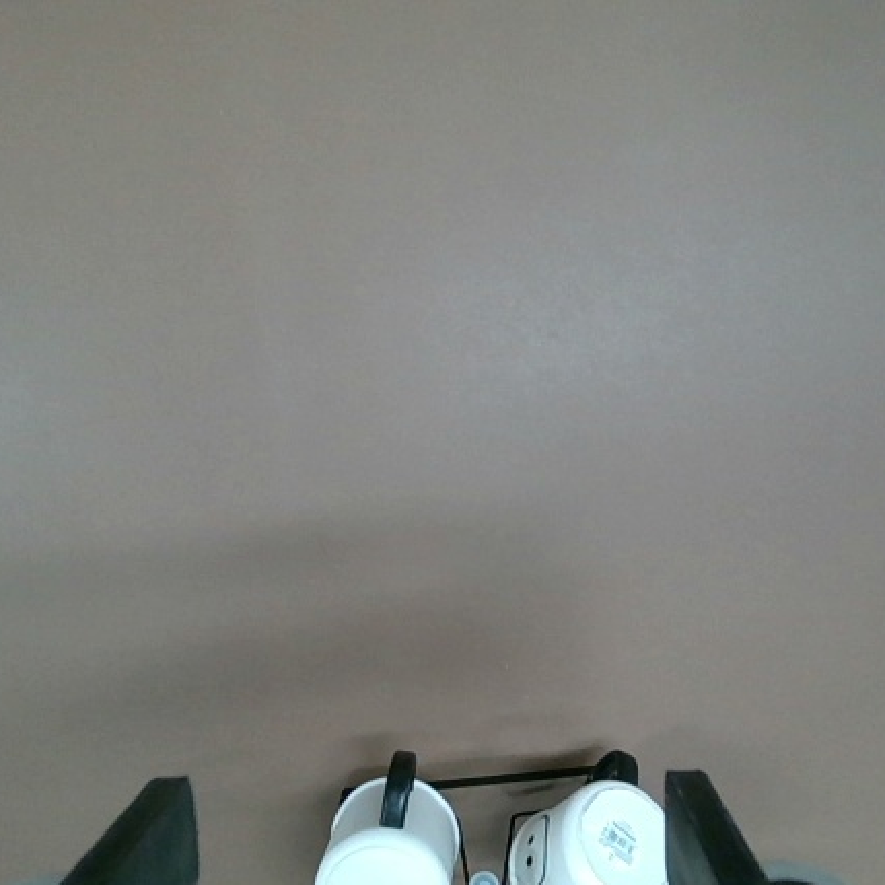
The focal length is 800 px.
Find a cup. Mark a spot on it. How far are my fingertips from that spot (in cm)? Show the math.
Where the fingertips would meet: pixel (432, 787), depth ≈ 16.4 cm
Cup: pixel (390, 859), depth ≈ 50.5 cm
Ahead = object depth − fingertip depth = 50.5 − 16.4 = 34.1 cm
Right of the fingertips ≈ -5.0 cm
Down from the fingertips ≈ 17.1 cm
Distance = √(ahead² + right² + down²) = √(34.1² + (-5.0)² + 17.1²) = 38.5 cm
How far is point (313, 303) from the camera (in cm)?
60.5
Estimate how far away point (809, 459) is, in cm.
62.6
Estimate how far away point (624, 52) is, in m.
0.586
